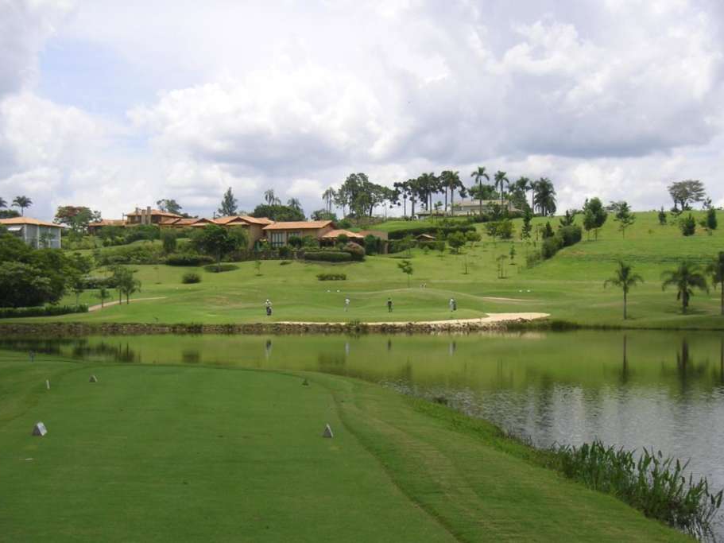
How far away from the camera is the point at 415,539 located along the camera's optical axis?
381 inches

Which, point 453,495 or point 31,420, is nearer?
point 453,495

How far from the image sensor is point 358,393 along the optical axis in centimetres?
2449

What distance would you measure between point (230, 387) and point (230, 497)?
42.4ft

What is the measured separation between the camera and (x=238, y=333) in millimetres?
59200

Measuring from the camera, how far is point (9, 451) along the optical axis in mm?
13639

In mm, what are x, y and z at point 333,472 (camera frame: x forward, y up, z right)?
(12974, -3793, -539)

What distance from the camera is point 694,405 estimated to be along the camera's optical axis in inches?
1030

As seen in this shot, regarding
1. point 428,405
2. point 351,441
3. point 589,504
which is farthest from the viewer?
point 428,405

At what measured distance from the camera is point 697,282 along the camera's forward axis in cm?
6463

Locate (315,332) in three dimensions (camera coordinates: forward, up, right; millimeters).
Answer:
(59573, -5304, -3988)

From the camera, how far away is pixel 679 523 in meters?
14.6

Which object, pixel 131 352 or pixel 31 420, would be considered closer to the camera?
pixel 31 420

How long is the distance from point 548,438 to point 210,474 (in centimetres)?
1246

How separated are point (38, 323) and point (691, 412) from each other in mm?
55890

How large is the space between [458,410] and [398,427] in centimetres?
724

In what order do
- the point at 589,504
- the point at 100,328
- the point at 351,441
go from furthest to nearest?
the point at 100,328, the point at 351,441, the point at 589,504

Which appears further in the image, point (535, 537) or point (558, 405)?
point (558, 405)

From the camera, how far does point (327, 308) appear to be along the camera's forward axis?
73.8 metres

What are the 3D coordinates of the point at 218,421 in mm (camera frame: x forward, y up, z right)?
(17458, -3807, -3643)

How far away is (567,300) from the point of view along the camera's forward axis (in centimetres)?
7609

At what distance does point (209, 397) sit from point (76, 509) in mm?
11333

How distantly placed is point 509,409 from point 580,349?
21827mm
